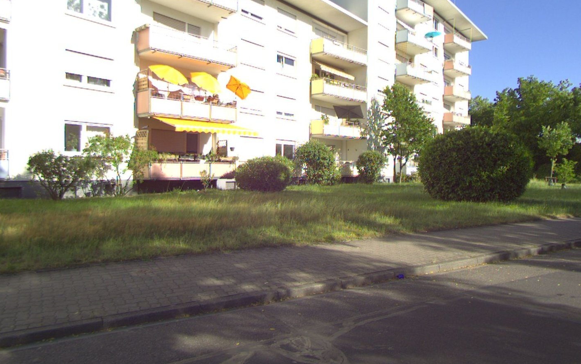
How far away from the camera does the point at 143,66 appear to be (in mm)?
18822

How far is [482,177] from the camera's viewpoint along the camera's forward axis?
14383mm

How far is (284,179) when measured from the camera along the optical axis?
18840 mm

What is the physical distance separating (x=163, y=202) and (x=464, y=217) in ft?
26.1

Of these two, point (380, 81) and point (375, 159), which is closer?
point (375, 159)

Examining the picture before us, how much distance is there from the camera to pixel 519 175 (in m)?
14.9

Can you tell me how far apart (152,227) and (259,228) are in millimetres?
2040

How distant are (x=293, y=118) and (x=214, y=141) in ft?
23.5

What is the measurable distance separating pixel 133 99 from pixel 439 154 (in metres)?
13.2

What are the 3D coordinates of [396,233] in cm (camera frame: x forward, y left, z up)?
(869, -221, -103)

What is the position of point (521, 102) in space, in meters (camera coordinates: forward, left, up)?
(53.56, -29.88, 9.92)

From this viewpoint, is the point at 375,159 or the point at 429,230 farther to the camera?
the point at 375,159

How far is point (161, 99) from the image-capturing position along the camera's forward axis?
17.9 meters

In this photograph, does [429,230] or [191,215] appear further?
[429,230]

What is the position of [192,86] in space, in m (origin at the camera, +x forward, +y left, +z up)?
(21.33, 5.26, 4.90)

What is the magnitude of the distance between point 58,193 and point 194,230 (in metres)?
8.57

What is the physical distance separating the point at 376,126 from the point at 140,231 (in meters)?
28.5

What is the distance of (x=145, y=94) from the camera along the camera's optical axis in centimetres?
1751

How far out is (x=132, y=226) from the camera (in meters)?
7.22

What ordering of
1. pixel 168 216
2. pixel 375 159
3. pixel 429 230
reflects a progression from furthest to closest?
pixel 375 159
pixel 429 230
pixel 168 216

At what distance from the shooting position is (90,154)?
16664mm

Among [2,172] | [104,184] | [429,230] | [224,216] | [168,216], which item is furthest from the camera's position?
[104,184]

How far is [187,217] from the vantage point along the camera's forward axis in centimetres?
794
